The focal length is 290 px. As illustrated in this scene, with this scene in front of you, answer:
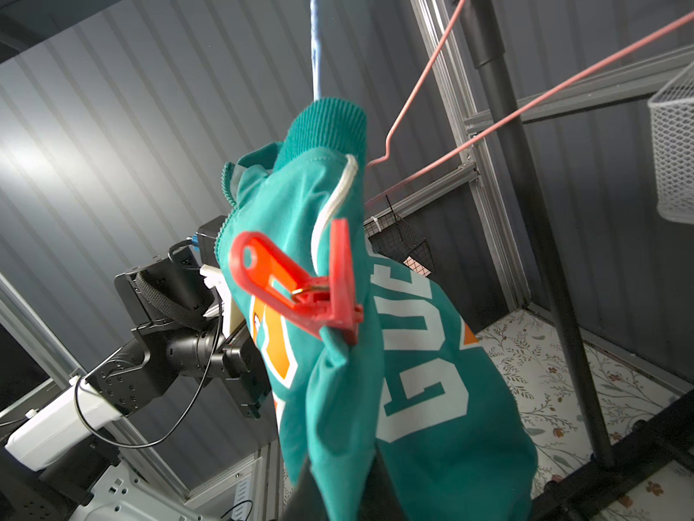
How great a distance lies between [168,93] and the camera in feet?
1.811

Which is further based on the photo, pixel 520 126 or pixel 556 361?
pixel 556 361

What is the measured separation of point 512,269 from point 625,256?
0.290m

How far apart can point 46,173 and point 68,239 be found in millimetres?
119

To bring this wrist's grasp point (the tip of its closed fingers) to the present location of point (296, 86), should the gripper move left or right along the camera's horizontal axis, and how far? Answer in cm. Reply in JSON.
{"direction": "left", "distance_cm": 10.3}

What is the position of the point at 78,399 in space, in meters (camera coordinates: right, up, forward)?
(-0.283, -0.137, 0.311)

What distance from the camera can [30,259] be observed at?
1.906 feet

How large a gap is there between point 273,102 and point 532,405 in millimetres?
742

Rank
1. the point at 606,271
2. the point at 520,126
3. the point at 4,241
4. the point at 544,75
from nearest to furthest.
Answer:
the point at 520,126
the point at 544,75
the point at 606,271
the point at 4,241

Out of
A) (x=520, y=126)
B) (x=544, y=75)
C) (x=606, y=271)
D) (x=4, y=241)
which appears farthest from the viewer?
(x=4, y=241)

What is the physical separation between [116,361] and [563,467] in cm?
61.4

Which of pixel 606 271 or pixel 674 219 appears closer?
pixel 674 219

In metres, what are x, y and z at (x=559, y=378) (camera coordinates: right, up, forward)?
(0.409, -0.211, 0.563)

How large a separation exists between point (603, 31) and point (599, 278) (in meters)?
0.387

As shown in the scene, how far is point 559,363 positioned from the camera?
1.931 ft

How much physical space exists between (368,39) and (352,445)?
0.702 m

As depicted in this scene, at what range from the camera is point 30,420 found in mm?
335

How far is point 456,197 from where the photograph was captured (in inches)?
28.01

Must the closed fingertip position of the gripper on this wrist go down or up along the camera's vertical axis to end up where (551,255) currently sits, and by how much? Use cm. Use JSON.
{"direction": "up", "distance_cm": 5.5}

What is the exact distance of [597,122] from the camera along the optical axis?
41.8cm

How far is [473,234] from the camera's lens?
2.444 feet

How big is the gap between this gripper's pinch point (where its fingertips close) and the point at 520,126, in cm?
28.7

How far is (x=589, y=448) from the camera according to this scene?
0.454m

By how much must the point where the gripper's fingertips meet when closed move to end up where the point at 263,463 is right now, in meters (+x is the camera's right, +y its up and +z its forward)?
(-0.208, -0.418, 0.633)

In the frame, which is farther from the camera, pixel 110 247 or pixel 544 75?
pixel 110 247

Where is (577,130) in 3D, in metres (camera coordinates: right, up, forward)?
(0.361, 0.189, 0.452)

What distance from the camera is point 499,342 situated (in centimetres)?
70.1
